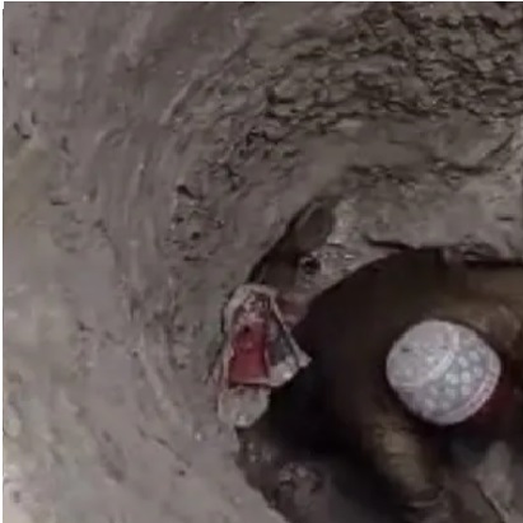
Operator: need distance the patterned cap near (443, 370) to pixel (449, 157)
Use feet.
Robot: 1.3
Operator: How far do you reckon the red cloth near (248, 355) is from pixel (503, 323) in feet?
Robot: 1.6
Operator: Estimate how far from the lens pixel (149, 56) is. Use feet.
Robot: 12.7
